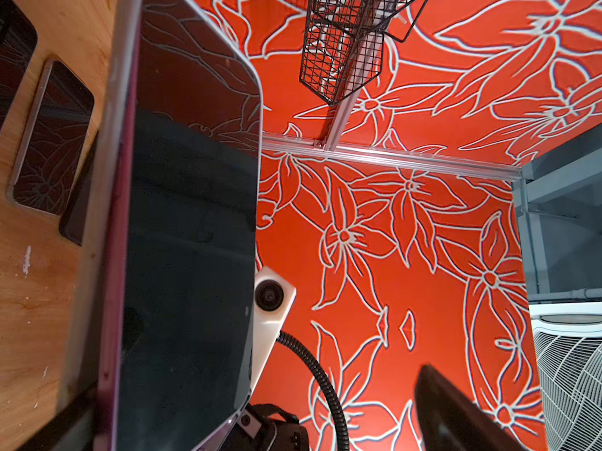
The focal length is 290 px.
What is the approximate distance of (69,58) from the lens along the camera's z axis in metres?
0.29

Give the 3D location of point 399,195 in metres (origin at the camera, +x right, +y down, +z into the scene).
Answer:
(0.272, -0.080, 0.855)

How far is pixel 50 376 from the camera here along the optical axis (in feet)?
1.05

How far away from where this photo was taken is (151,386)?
78 millimetres

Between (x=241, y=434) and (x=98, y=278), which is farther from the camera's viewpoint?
(x=241, y=434)

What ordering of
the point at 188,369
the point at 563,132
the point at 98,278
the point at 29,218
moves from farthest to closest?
the point at 563,132, the point at 29,218, the point at 188,369, the point at 98,278

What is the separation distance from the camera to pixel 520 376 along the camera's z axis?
766 millimetres

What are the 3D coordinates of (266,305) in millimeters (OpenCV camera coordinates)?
(-26, 55, 211)

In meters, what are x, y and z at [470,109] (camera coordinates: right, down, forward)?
(0.373, -0.243, 0.691)

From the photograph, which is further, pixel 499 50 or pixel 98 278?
pixel 499 50

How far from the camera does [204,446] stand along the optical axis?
0.15 metres

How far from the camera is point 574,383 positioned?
1.81 meters

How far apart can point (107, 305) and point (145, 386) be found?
0.089 feet

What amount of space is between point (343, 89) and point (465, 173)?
48.3 cm

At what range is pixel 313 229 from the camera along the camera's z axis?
79.7 centimetres

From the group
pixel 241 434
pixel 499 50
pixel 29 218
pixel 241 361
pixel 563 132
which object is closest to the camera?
pixel 241 361

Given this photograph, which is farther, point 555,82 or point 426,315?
point 426,315

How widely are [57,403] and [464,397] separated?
0.360 feet

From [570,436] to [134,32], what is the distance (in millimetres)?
2540

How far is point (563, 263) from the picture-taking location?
2.55m

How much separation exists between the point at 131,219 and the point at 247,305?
70 mm

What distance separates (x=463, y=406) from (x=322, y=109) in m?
0.71

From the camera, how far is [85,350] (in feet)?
0.21
